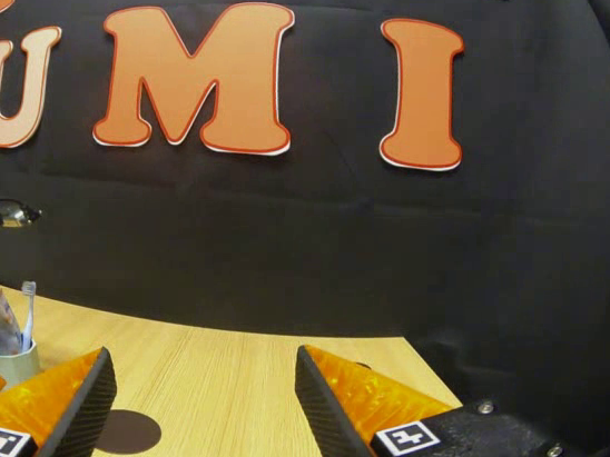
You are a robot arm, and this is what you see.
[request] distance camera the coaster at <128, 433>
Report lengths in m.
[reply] 0.297 metres.
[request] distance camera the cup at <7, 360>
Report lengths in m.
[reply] 0.263 metres.
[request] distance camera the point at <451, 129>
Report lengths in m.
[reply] 0.563 metres.
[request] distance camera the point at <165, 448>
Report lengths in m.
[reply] 0.290 metres.
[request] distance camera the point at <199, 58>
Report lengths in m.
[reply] 0.508 metres.
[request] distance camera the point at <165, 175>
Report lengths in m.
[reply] 0.560 metres.
